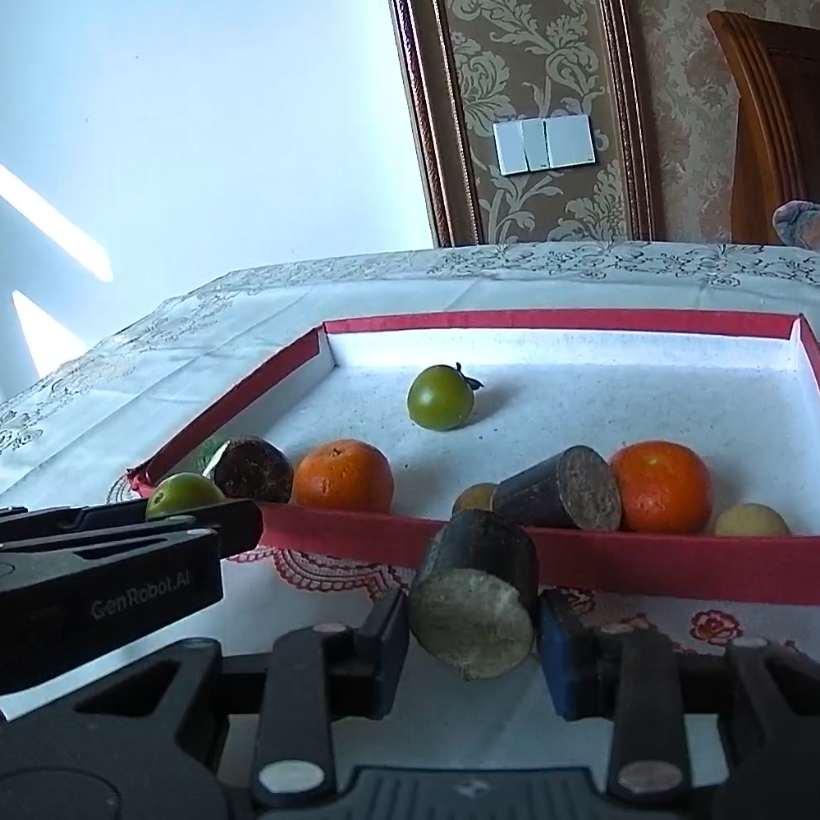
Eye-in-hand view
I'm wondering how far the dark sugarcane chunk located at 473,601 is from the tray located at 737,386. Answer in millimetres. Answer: 245mm
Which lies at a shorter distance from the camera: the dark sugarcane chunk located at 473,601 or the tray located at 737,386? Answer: the dark sugarcane chunk
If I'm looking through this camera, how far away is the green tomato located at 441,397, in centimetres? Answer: 31.4cm
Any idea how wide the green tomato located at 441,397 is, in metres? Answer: 0.034m
